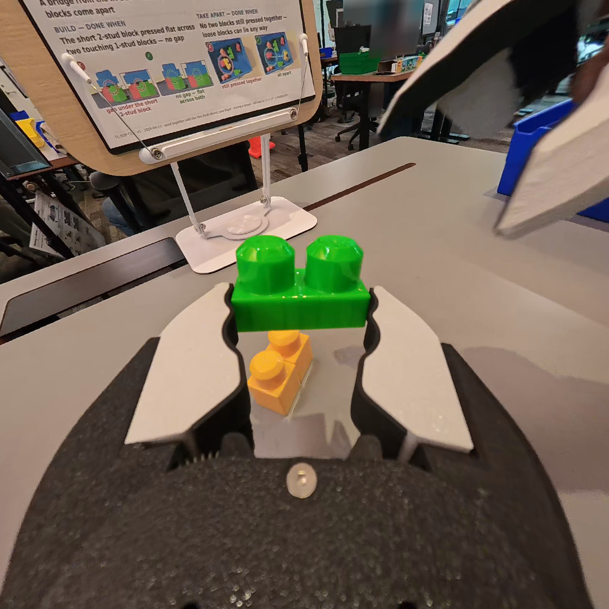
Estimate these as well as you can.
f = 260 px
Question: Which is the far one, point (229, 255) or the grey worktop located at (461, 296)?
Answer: point (229, 255)

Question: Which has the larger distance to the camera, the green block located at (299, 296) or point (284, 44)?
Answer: point (284, 44)

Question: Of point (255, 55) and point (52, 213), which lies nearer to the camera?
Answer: point (255, 55)

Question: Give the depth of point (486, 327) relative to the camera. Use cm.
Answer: roughly 26.2cm

